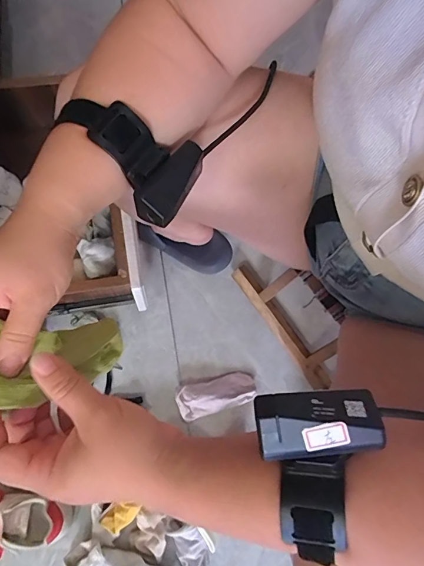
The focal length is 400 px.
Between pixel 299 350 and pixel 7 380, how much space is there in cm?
60.6

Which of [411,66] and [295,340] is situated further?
[295,340]

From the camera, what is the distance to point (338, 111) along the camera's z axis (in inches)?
10.14

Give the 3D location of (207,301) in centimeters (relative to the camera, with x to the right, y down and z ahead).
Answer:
(-0.9, 3.9, 83.3)

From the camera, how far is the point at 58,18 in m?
1.040

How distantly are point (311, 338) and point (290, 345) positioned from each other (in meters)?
0.051

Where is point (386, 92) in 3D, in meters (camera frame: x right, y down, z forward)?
(0.095, -0.103, 0.217)

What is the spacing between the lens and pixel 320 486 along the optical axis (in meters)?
0.227

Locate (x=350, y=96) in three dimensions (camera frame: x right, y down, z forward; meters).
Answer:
(0.083, -0.112, 0.240)

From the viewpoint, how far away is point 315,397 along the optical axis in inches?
9.11

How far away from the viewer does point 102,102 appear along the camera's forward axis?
29.2 centimetres

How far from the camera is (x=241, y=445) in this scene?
258 mm

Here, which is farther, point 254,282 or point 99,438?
point 254,282

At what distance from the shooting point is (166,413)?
2.531 feet

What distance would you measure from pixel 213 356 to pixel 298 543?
1.908 ft

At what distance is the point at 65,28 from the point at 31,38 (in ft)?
0.296

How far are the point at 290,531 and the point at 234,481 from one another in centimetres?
4.0

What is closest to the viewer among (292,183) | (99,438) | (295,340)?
(99,438)

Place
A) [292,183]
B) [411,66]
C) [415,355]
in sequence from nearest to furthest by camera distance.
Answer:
[411,66]
[415,355]
[292,183]

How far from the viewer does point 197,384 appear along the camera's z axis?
0.765 m

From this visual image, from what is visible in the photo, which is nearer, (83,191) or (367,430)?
(367,430)

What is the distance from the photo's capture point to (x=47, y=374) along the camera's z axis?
25.5cm

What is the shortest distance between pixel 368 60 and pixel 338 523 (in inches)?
9.98
